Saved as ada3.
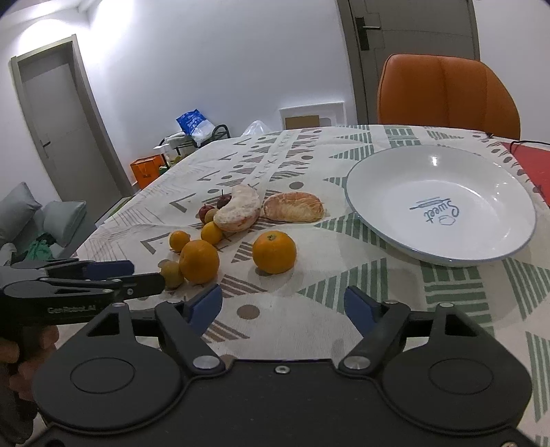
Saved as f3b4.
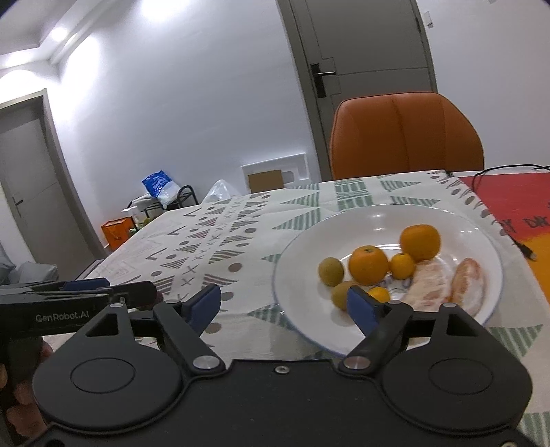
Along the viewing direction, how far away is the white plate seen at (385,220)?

Looks like 27.7 centimetres.

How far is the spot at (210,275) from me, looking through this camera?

I'd estimate 31.1 centimetres.

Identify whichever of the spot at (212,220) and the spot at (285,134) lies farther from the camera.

The more distant is the spot at (285,134).

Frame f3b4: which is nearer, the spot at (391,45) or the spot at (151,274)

The spot at (151,274) is nearer.

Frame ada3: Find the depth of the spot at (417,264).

The depth is 19.7 centimetres.

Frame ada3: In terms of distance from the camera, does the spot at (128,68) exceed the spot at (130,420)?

Yes.

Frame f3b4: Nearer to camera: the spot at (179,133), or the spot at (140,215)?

Going with the spot at (179,133).

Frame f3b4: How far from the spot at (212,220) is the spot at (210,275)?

My estimate is 19.0 centimetres.

